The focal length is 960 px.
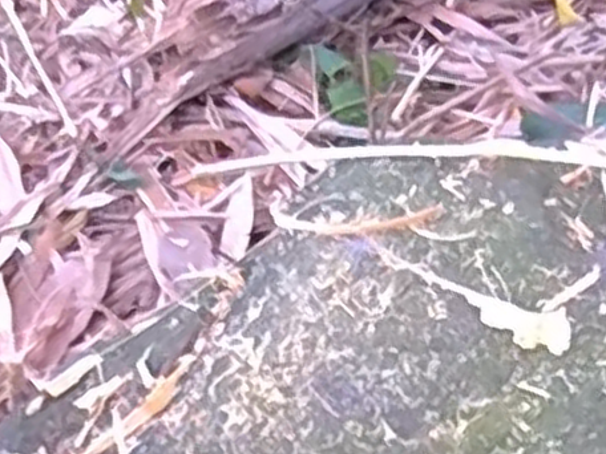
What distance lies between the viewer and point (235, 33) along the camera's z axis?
1.083m

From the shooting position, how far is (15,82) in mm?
1169

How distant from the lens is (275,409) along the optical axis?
431mm

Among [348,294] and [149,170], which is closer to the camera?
[348,294]

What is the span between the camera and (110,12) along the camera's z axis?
46.19 inches

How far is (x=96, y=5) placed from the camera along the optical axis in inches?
46.69

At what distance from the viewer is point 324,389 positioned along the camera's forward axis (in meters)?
0.430

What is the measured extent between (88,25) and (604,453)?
0.934 meters

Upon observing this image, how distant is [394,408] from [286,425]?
4.8 cm

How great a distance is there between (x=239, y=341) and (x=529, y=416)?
13.8 cm

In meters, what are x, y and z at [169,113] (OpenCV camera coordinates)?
(-0.139, -0.119, 1.004)

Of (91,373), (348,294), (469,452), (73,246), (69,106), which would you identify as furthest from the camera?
(69,106)

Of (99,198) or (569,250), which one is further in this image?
(99,198)

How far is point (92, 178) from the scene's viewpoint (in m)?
0.948

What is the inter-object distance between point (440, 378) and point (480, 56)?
678mm

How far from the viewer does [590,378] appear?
41.2 centimetres

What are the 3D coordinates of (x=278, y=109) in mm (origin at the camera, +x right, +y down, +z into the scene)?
(-27, -128, 1042)

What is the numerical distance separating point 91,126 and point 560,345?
705 mm

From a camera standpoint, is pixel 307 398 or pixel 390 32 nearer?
pixel 307 398

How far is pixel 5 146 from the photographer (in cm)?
99.5

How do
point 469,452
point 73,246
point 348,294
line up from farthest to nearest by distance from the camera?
point 73,246 → point 348,294 → point 469,452

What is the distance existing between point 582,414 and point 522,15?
0.824 meters

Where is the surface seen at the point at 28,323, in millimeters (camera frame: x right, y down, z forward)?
(-233, 82, 833)
